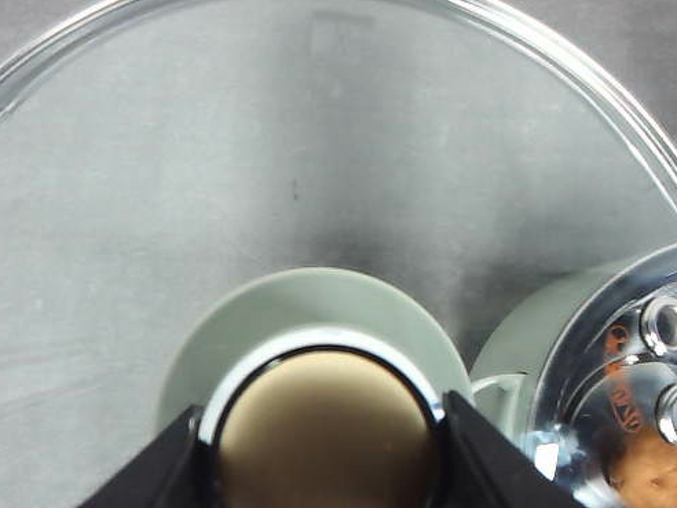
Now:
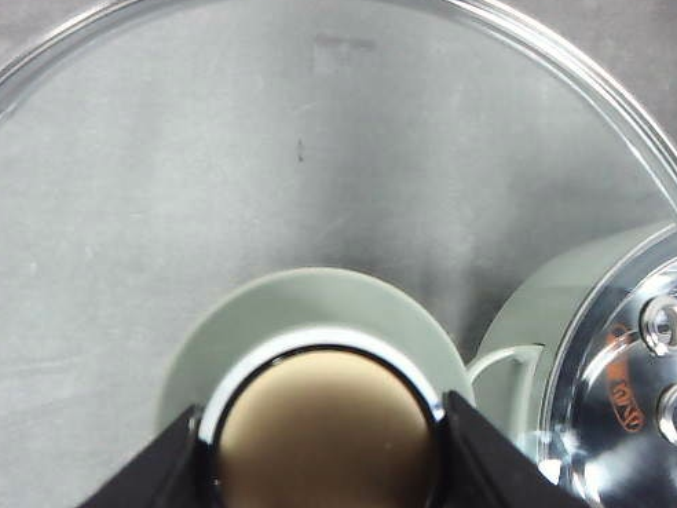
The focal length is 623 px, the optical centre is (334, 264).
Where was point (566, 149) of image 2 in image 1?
[548, 186]
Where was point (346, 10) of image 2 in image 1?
[337, 58]
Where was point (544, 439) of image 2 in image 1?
hidden
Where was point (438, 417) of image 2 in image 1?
on the gripper
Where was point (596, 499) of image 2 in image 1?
out of view
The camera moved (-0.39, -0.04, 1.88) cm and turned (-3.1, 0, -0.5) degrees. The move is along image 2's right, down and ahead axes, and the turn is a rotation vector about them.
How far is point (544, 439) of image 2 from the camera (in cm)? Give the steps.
In image 1: hidden, so can't triangulate
Depth by eye ≈ 28.5 cm
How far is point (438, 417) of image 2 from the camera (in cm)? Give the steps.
In image 1: it moves with the camera, so can't triangulate
Depth by eye ≈ 10.5 cm
